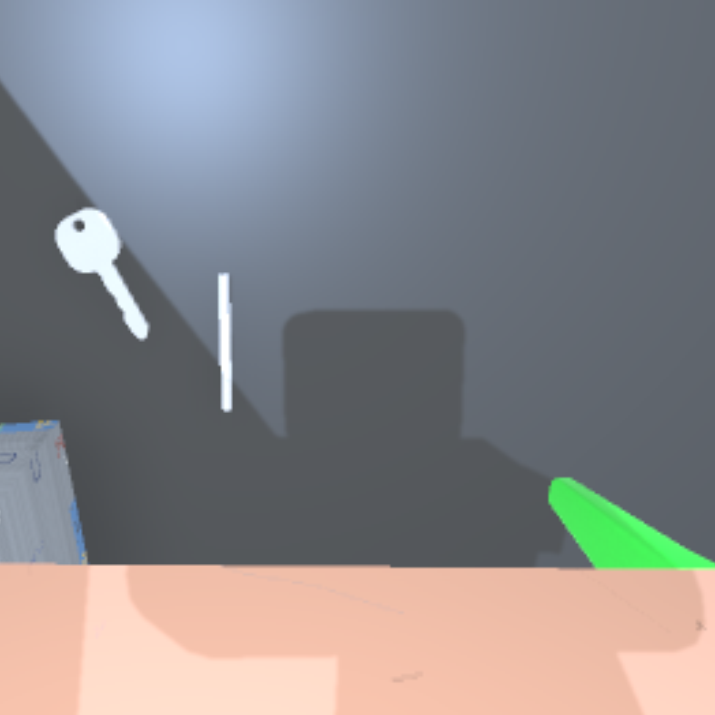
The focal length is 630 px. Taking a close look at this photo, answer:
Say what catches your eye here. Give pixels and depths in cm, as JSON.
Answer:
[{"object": "key", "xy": [99, 257], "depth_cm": 19.6}]

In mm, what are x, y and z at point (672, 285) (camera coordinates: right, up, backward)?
(101, 24, -239)

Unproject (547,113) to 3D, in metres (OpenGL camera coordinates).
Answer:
(0.055, 0.075, -0.213)

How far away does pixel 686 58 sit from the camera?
21.7 centimetres

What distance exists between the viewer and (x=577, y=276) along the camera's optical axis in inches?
9.12

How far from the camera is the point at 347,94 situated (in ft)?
0.656

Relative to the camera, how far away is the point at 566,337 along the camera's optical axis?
9.35 inches

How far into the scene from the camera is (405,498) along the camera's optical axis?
246mm

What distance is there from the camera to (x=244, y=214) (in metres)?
0.204

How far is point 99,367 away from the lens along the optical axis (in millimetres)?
209

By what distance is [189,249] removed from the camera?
0.669 ft
